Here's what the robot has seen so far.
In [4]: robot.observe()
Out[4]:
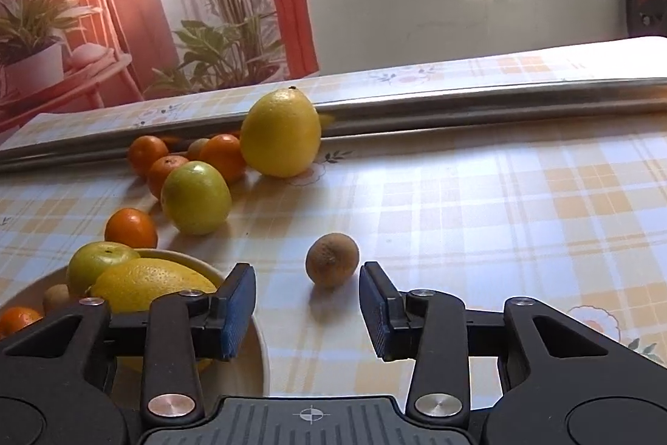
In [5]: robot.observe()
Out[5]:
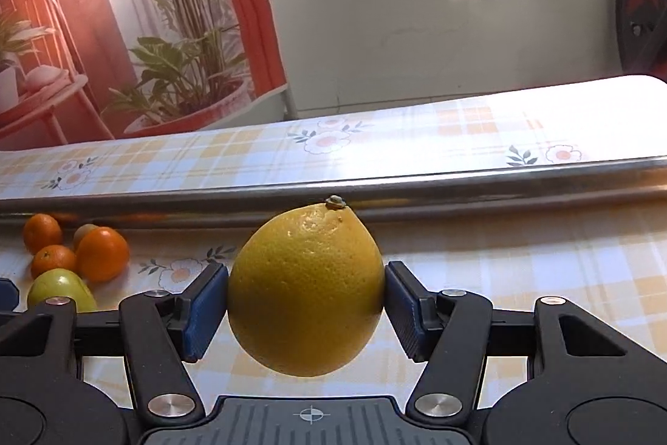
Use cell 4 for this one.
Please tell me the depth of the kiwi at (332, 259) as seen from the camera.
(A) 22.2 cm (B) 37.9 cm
A
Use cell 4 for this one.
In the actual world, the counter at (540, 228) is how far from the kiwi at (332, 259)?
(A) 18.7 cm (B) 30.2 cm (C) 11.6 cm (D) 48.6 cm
C
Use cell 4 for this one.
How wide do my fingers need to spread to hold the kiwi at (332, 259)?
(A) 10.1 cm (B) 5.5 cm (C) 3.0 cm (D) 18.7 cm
C
